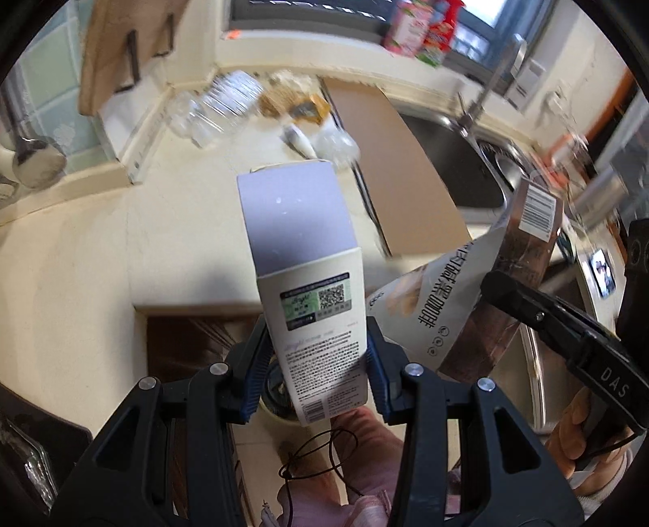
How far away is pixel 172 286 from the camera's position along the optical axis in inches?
9.55

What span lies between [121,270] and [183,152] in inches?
8.33

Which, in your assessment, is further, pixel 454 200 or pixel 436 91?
pixel 436 91

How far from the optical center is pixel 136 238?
0.842 ft

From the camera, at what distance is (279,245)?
0.07 metres

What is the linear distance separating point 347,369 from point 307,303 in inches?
1.43

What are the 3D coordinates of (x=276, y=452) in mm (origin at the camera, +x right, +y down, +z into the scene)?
(-165, 774, 781)

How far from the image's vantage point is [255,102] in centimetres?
38.5

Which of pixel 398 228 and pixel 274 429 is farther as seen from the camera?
pixel 274 429

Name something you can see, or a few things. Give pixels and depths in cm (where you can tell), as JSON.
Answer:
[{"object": "cream counter", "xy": [81, 251]}, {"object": "yellow-brown wrapper", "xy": [300, 103], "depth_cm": 39.1}, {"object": "white open-topped carton", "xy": [308, 276], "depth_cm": 7.2}]

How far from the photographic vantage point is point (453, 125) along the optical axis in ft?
1.94

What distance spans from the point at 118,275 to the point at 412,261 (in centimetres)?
37.4

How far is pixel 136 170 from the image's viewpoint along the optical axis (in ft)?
0.96

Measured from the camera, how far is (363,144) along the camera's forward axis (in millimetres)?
400

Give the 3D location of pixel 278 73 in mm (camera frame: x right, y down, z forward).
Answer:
(-88, -422, 449)

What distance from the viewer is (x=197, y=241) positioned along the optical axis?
0.894ft

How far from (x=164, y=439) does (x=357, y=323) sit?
7.5 cm

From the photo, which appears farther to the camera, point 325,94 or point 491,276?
point 325,94
